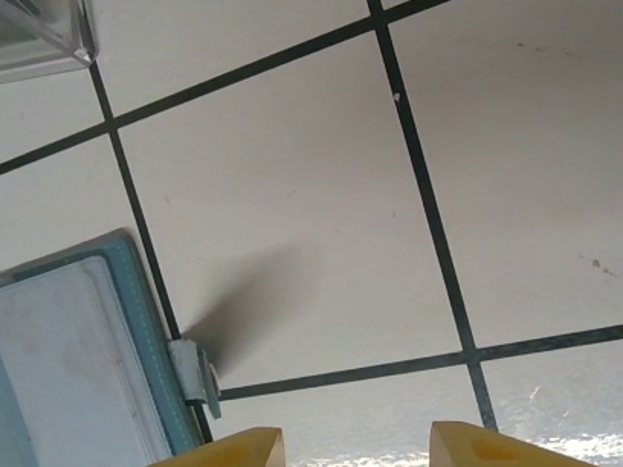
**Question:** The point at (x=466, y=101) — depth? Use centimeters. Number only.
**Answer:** 16.3

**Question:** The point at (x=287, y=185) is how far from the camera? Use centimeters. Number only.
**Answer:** 18.8

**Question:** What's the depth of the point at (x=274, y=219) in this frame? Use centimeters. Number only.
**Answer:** 19.2

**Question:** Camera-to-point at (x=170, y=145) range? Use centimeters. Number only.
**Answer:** 20.3

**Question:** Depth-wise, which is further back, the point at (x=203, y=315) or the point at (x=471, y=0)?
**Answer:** point at (x=203, y=315)

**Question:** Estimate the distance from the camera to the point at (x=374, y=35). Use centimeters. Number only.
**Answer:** 17.0

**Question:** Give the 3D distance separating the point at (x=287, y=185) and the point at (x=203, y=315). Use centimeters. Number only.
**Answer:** 5.6

